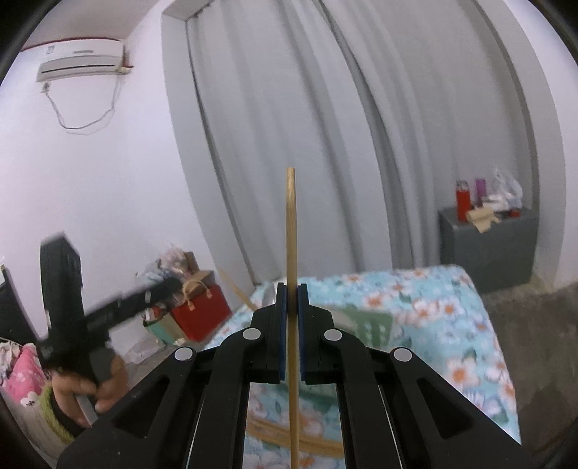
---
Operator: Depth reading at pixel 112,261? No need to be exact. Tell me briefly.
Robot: I'd say 127 centimeters.
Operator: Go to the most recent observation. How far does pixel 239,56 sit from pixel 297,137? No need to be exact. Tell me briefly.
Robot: About 75 centimeters apart.
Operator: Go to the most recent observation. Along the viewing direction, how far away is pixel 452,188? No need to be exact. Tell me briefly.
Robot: About 101 centimeters.
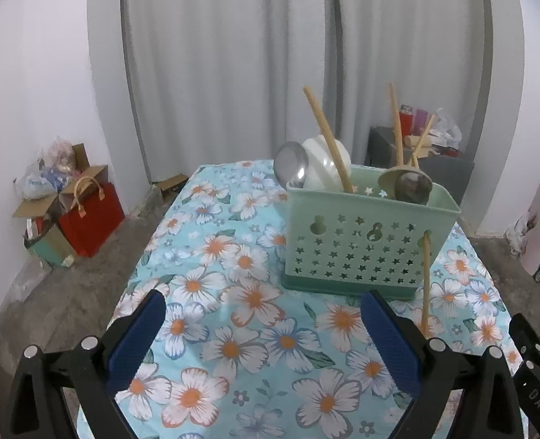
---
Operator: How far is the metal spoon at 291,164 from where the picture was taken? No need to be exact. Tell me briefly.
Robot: Maybe 27 centimeters.
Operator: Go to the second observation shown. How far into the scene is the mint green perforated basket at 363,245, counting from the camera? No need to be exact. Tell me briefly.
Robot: 24 centimeters or so.
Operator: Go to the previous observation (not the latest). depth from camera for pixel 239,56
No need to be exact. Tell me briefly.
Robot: The depth is 107 centimeters.
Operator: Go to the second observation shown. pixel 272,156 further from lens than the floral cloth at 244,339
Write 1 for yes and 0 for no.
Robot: 1
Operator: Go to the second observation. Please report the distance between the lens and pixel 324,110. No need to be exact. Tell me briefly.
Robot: Approximately 107 centimeters.
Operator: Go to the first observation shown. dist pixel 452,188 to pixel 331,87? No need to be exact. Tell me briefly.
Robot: About 86 centimeters apart.
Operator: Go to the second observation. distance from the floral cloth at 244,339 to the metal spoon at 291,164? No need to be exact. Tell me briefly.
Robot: Approximately 20 centimeters.
